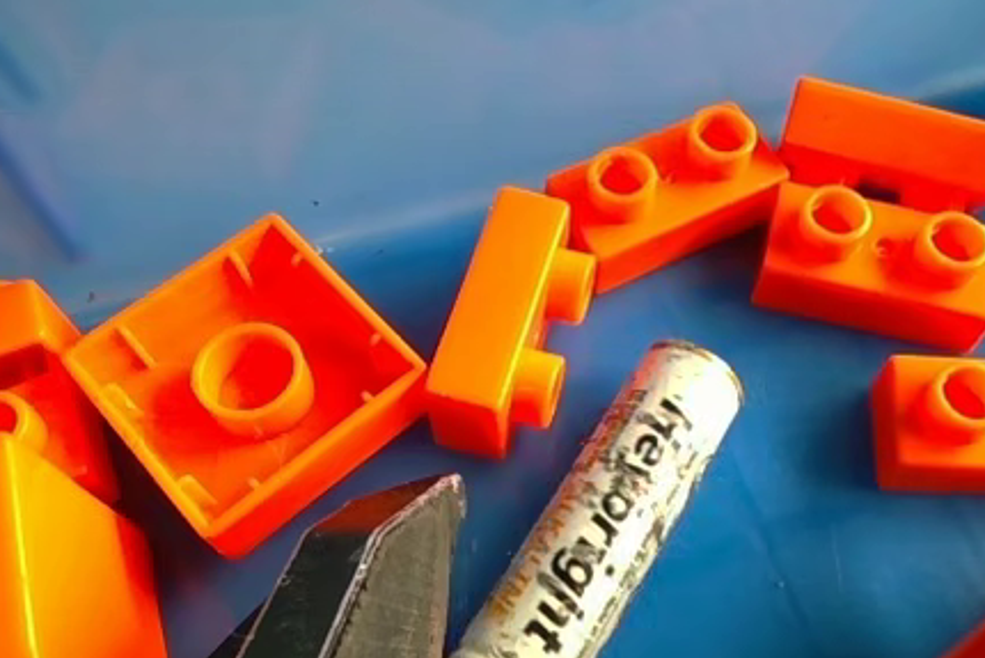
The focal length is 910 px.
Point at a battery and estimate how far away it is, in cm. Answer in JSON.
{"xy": [525, 652], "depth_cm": 9.8}
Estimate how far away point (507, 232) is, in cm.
12.0
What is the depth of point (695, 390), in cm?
11.4
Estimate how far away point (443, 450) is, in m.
0.121
